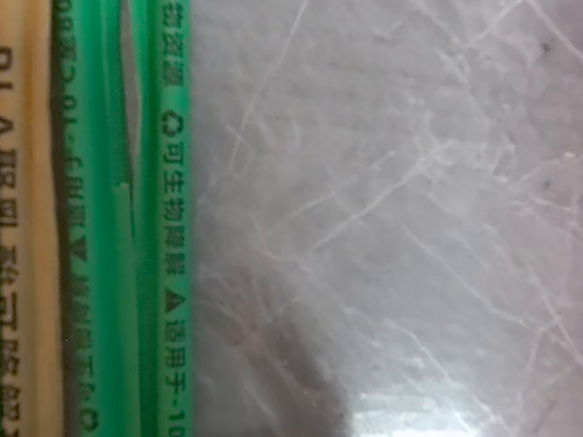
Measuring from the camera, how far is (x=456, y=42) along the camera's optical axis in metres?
0.10

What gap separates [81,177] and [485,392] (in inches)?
3.46

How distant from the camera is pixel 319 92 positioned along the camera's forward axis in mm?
99

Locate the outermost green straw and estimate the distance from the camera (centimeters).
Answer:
(173, 236), 9.4 centimeters

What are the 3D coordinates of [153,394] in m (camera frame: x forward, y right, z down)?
(0.097, -0.026, 0.030)

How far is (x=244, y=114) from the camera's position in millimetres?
97

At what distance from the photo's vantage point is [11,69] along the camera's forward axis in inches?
3.43

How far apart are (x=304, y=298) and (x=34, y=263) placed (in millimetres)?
49

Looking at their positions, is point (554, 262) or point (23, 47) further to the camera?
point (554, 262)

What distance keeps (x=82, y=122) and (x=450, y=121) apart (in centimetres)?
6.8

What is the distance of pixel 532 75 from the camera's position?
104mm

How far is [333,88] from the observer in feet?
0.32

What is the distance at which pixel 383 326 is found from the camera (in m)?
0.10

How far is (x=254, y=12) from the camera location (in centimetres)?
9.5

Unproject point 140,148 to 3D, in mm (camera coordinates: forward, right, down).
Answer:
(93, -27, -12)

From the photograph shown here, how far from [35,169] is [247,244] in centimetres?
3.9
